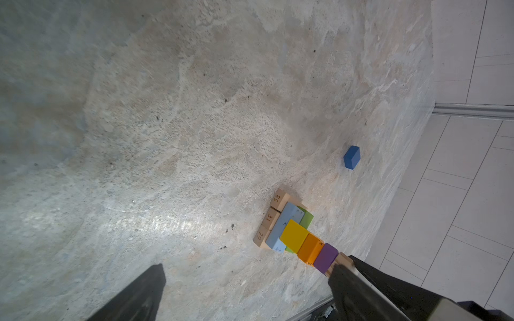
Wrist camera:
[request] If the dark-blue cube located at (352, 156) slid steadily rightward across the picture while the plain tan block located at (263, 233) stayed put, would their side-to-side gap shrink at first?
a: yes b: no
[reply] b
[request] In the picture, if the dark-blue cube located at (352, 156) slid a little to the right, would the sideways gap between the dark-blue cube located at (352, 156) and the plain tan block located at (263, 233) widen?
a: yes b: no
[reply] a
[request] Suppose a depth sensor's output is colored so far things are bright and near things are dark. Which of the dark-blue cube located at (352, 156) or the purple cube located at (329, 252) shows up brighter?
a: the dark-blue cube b: the purple cube
[reply] a
[request] With y measured upward from the image's bottom edge, which of the dark-blue cube located at (352, 156) or the plain tan block located at (263, 233) comes first when sorting by y descending?
a: the dark-blue cube b: the plain tan block
[reply] a
[request] Would it be incorrect to say the dark-blue cube located at (352, 156) sits farther from the lens than the purple cube located at (329, 252)?
a: yes b: no
[reply] b
[request] Is the purple cube located at (329, 252) inside a full-height crop that spans from the image's right edge to the gripper?
a: yes b: no
[reply] a
